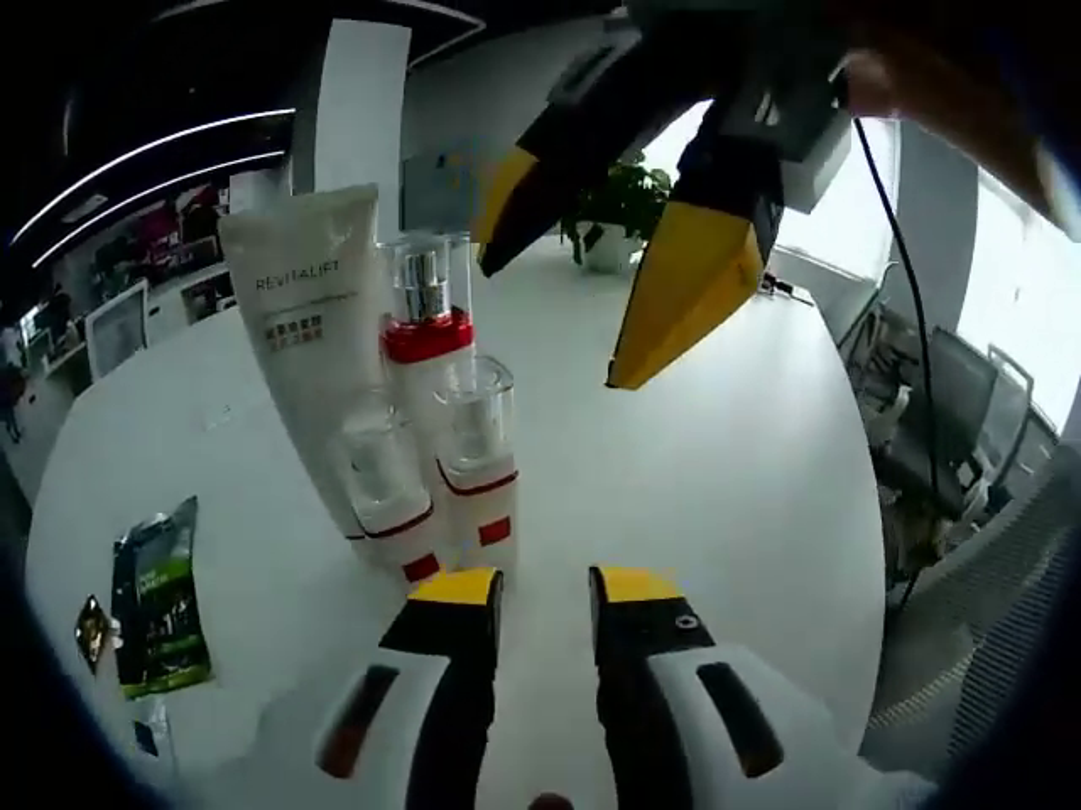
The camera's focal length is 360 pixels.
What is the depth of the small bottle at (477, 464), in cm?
13.3
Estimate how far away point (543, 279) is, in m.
0.72
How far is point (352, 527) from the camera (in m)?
0.15
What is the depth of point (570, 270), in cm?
81.1
